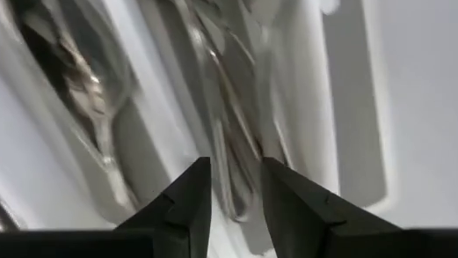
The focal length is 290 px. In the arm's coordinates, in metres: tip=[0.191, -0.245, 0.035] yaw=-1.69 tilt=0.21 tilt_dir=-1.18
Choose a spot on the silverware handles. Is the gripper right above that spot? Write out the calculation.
Silverware handles: at (228, 125)
Going straight down, the gripper lands at: (222, 151)
Error right in the picture ≈ 0.003 m
Error up in the picture ≈ 0.012 m
Picture right, in the arm's axes = (cos(yaw), sin(yaw)) = (cos(-1.69), sin(-1.69)) = (-0.119, -0.993)
Picture up, in the arm's axes = (-sin(yaw), cos(yaw)) = (0.993, -0.119)
Move = error right × picture right + error up × picture up = 0.003 × (-0.119, -0.993) + 0.012 × (0.993, -0.119) = (0.012, -0.004) m
Target = tip + move = (0.191, -0.245) + (0.012, -0.004) = (0.203, -0.249) m
Length of the move = √(0.012² + (-0.004)²) = 0.013 m
Lined up (within 0.02 m)? 0.013 < 0.02, so yes
